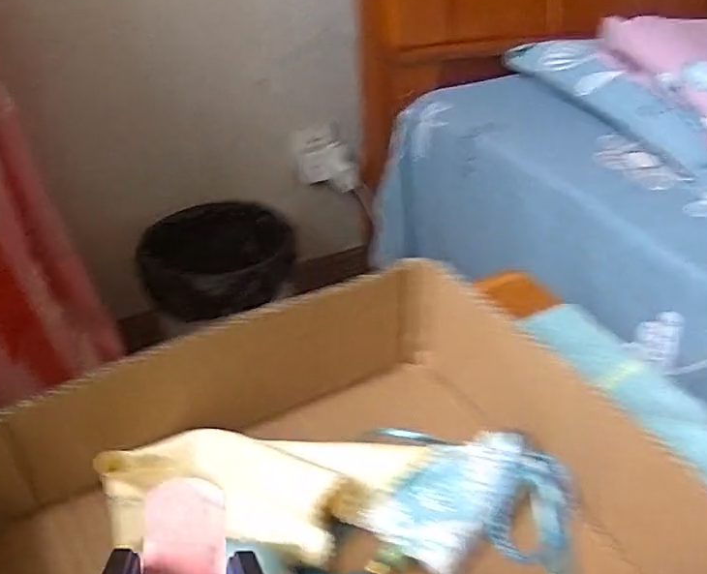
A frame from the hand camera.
If you measured straight from the spot at 276,329 to the spot at 77,503 with a ruler, what would you get? Reply in plain English.
The Euclidean distance from the spot at 276,329 to the spot at 77,503 measures 121 mm.

If you measured straight from the spot at 329,403 to the spot at 489,138 with a ruler, what would you get? Reply in plain English.
The Euclidean distance from the spot at 329,403 to the spot at 489,138 measures 722 mm.

If you measured straight from the spot at 3,175 to the spot at 112,70 with a ruler, what would you get? Reply in plain English.
The Euclidean distance from the spot at 3,175 to the spot at 112,70 measures 408 mm.

Please tell me whether the spot at 3,175 or the spot at 489,138 is farther from the camera. Reply in plain English.
Of the spot at 3,175 and the spot at 489,138, the more remote from the camera is the spot at 489,138.

Give the range difference of the spot at 683,372 relative to the spot at 77,503. Reply in plain English.
The front-to-back separation from the spot at 77,503 back to the spot at 683,372 is 468 mm.

Depth to the spot at 112,70, please. Reply in plain English.
The depth of the spot at 112,70 is 1042 mm.

Give the depth of the spot at 329,403 relative to the camera. Reply in plain English.
The spot at 329,403 has a depth from the camera of 362 mm.

